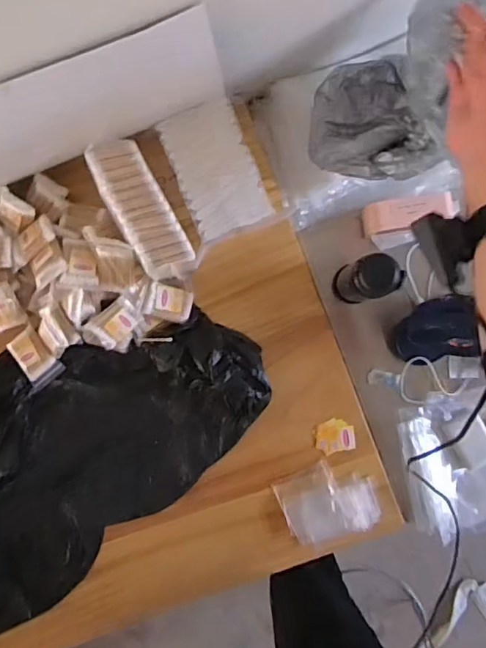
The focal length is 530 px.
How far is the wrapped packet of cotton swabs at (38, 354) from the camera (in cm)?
87.4
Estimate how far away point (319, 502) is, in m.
0.866
